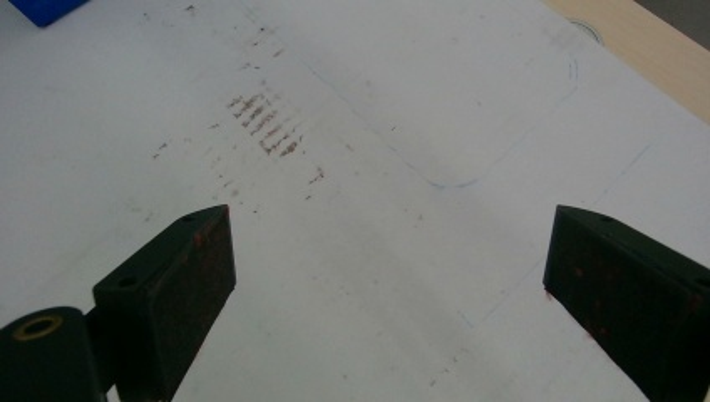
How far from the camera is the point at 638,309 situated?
0.232 ft

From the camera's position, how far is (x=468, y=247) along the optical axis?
0.823 ft

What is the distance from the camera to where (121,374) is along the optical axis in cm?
6.4

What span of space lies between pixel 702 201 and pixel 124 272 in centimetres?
34.6

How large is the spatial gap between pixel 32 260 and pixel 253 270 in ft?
0.526

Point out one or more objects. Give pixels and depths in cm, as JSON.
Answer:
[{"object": "matte sheet", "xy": [402, 277], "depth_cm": 24.5}]

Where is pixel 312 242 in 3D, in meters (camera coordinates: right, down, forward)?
(-0.029, 0.029, 0.255)

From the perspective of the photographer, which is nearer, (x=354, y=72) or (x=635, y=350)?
(x=635, y=350)

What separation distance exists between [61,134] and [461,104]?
32.1cm

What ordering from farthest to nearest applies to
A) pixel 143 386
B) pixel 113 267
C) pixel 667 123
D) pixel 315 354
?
pixel 667 123 → pixel 113 267 → pixel 315 354 → pixel 143 386

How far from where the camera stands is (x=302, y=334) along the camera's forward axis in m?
0.235

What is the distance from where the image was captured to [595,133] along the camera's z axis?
277mm

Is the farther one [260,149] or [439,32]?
[439,32]

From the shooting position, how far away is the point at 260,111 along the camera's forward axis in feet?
0.957

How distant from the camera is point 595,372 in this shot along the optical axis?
0.223 meters

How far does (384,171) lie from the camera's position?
0.271 m

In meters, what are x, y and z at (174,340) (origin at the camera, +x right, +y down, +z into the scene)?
(-0.034, 0.026, 0.068)

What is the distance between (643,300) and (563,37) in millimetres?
311
